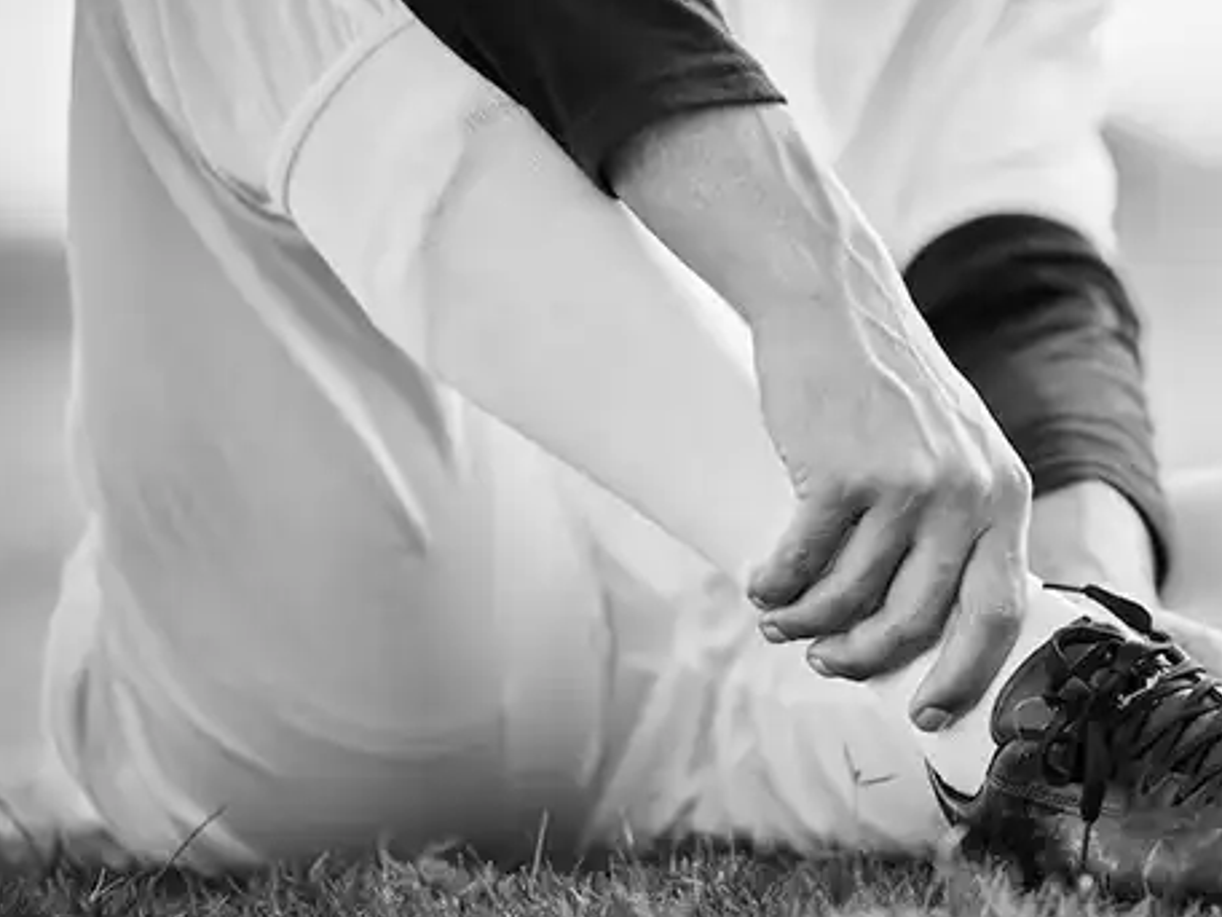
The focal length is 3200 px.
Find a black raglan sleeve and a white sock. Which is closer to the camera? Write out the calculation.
Black raglan sleeve: pixel (1049, 355), depth ≈ 198.3 cm
White sock: pixel (976, 725), depth ≈ 152.8 cm
Comparison: 152.8 < 198.3
Answer: white sock
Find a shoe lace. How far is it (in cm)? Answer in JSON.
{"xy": [1145, 714], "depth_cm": 151.1}
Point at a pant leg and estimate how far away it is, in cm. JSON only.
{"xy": [349, 698], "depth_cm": 181.1}
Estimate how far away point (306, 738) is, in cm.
182.9
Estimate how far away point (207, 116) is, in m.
1.664
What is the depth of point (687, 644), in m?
1.911
